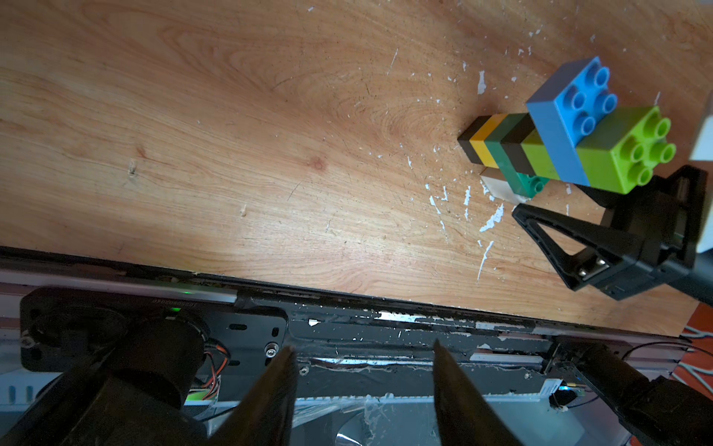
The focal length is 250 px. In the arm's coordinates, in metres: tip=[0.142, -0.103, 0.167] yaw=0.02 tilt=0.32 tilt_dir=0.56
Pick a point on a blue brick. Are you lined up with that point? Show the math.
Blue brick: at (573, 99)
Where the gripper would land: (315, 223)
Gap right in the image ≈ 0.133 m
Gap up in the image ≈ 0.092 m
Image right, in the arm's axes = (cos(yaw), sin(yaw)) = (cos(0.02), sin(0.02)) = (1.000, 0.020)
Image up, in the arm's axes = (-sin(yaw), cos(yaw)) = (-0.020, 1.000)
Move = gap right × image right + gap up × image up = 0.133 × (1.000, 0.020) + 0.092 × (-0.020, 1.000) = (0.131, 0.095) m
New position = tip + move = (0.142, -0.103) + (0.131, 0.095) = (0.273, -0.008) m
Length of the move = √(0.131² + 0.095²) = 0.162 m
Lined up (within 0.02 m)? 0.162 ≥ 0.02, so no
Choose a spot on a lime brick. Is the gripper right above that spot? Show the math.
Lime brick: at (625, 147)
Where the gripper would land: (315, 223)
Gap right in the image ≈ 0.154 m
Gap up in the image ≈ 0.069 m
Image right, in the arm's axes = (cos(yaw), sin(yaw)) = (cos(0.02), sin(0.02)) = (1.000, 0.020)
Image up, in the arm's axes = (-sin(yaw), cos(yaw)) = (-0.020, 1.000)
Move = gap right × image right + gap up × image up = 0.154 × (1.000, 0.020) + 0.069 × (-0.020, 1.000) = (0.153, 0.072) m
New position = tip + move = (0.142, -0.103) + (0.153, 0.072) = (0.295, -0.031) m
Length of the move = √(0.153² + 0.072²) = 0.169 m
Lined up (within 0.02 m)? 0.169 ≥ 0.02, so no
